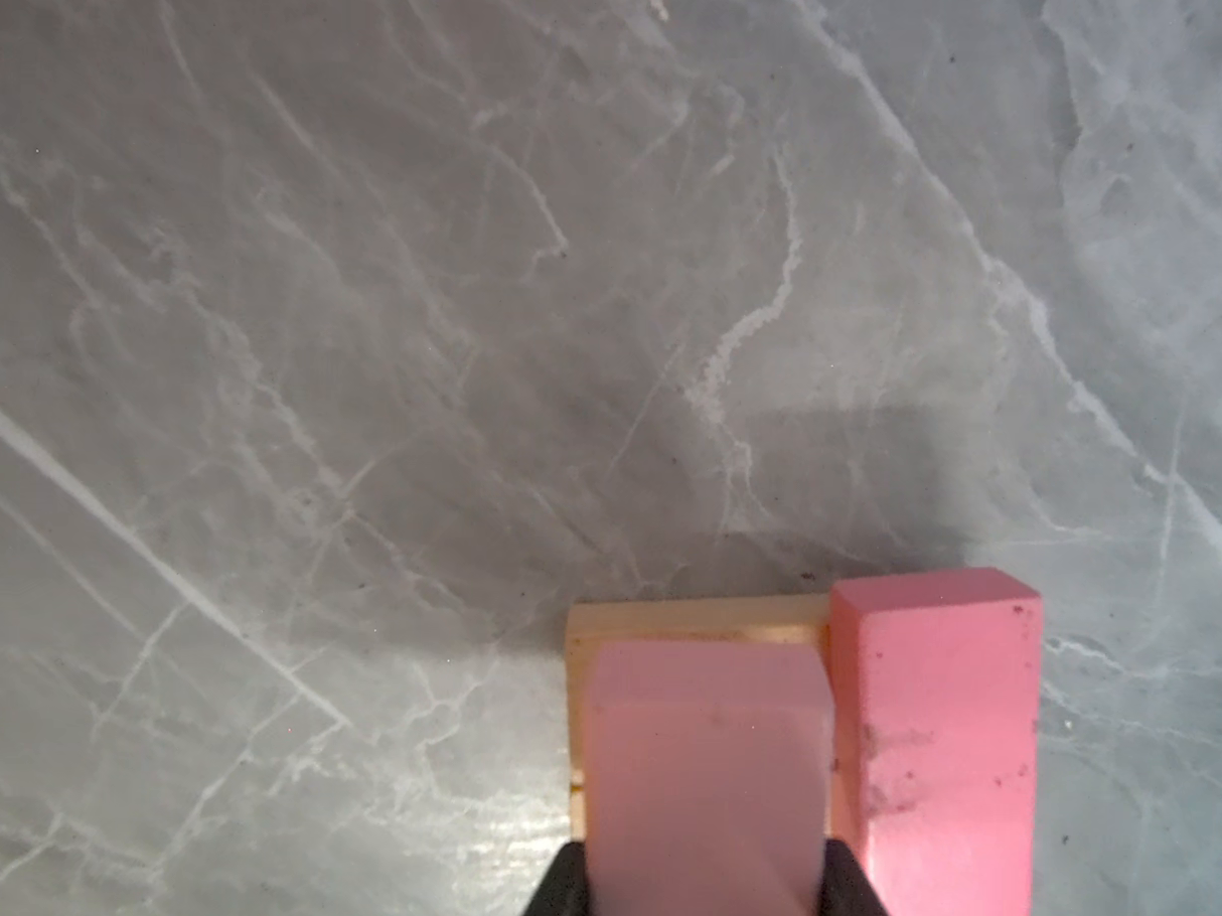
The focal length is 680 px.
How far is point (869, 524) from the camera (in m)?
0.13
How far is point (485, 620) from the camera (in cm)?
12.0
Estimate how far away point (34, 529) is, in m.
0.11
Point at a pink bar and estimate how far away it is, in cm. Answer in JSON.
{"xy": [705, 721], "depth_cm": 7.8}
